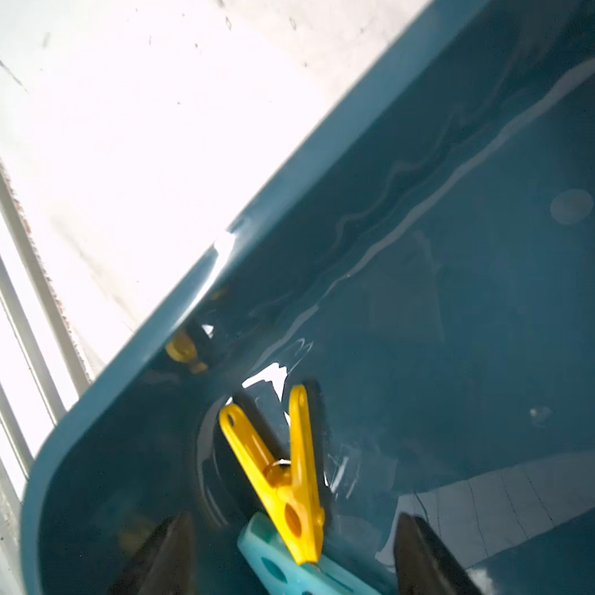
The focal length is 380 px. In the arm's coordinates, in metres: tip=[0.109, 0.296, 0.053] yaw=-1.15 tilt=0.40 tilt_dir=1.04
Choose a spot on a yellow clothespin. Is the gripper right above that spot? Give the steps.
Yellow clothespin: pixel (282, 482)
Spot straight below the gripper: (324, 460)
Gap right in the image ~ -0.014 m
Gap up in the image ~ -0.006 m
Image right, in the arm's axes = (cos(yaw), sin(yaw)) = (cos(-1.15), sin(-1.15)) = (0.408, -0.913)
Image up, in the arm's axes = (-sin(yaw), cos(yaw)) = (0.913, 0.408)
Move = gap right * image right + gap up * image up = -0.014 * (0.408, -0.913) + (-0.006) * (0.913, 0.408) = (-0.011, 0.010) m
New position = tip + move = (0.109, 0.296) + (-0.011, 0.010) = (0.098, 0.306) m
Length of the move = sqrt((-0.011)**2 + 0.010**2) = 0.015 m
Lined up (within 0.02 m)? 0.015 < 0.02, so yes
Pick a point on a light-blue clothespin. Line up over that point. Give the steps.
Light-blue clothespin: pixel (312, 582)
Spot straight below the gripper: (324, 460)
Gap right in the image ~ -0.002 m
Gap up in the image ~ -0.037 m
Image right, in the arm's axes = (cos(yaw), sin(yaw)) = (cos(-1.15), sin(-1.15)) = (0.408, -0.913)
Image up, in the arm's axes = (-sin(yaw), cos(yaw)) = (0.913, 0.408)
Move = gap right * image right + gap up * image up = -0.002 * (0.408, -0.913) + (-0.037) * (0.913, 0.408) = (-0.035, -0.013) m
New position = tip + move = (0.109, 0.296) + (-0.035, -0.013) = (0.074, 0.283) m
Length of the move = sqrt((-0.035)**2 + (-0.013)**2) = 0.037 m
Lined up already (within 0.02 m)? 0.037 >= 0.02, so no
